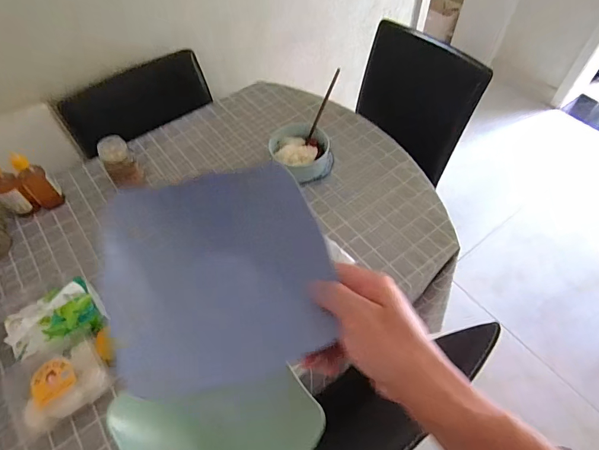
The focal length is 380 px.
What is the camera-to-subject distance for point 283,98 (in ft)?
3.94

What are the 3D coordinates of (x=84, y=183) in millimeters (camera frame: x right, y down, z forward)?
(-605, -116, 1068)

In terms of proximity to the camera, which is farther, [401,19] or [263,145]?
[401,19]

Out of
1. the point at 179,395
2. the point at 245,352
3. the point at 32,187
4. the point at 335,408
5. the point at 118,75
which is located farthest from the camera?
the point at 118,75

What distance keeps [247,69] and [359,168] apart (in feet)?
2.03

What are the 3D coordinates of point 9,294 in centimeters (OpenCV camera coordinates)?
(-62.8, 15.0, 82.4)

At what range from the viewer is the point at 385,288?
0.898ft

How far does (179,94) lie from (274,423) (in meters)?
1.03

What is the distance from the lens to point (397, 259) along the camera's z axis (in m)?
0.84

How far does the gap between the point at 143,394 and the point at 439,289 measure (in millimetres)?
787

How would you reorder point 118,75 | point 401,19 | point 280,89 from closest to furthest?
1. point 118,75
2. point 280,89
3. point 401,19

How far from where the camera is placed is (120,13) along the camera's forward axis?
1.12m

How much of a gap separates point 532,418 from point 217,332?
5.353 ft

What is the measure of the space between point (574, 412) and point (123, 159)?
1.78m

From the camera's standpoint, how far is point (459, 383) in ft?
0.82

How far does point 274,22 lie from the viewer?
151.0 cm

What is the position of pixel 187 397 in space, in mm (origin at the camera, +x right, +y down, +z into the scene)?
(-122, 186, 411)

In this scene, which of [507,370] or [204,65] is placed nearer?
[204,65]

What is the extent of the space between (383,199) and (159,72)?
0.76m

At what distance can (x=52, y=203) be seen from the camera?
949 millimetres

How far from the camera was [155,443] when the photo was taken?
1.230ft

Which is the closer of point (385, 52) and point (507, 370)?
point (385, 52)

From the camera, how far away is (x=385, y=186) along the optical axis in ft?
3.23
